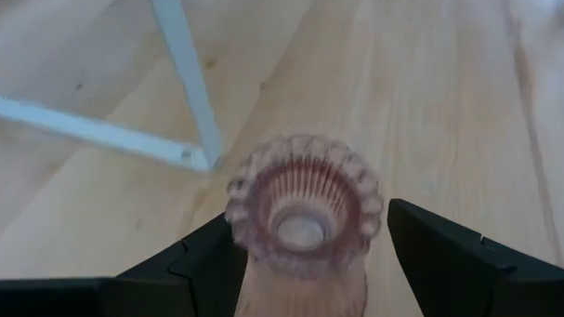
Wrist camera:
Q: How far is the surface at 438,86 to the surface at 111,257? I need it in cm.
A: 24.5 cm
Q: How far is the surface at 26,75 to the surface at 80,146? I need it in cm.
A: 9.6 cm
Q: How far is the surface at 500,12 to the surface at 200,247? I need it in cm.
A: 35.9 cm
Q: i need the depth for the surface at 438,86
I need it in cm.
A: 22.9 cm
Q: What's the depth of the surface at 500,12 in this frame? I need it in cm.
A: 28.7 cm
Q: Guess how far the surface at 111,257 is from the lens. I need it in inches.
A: 6.2 in
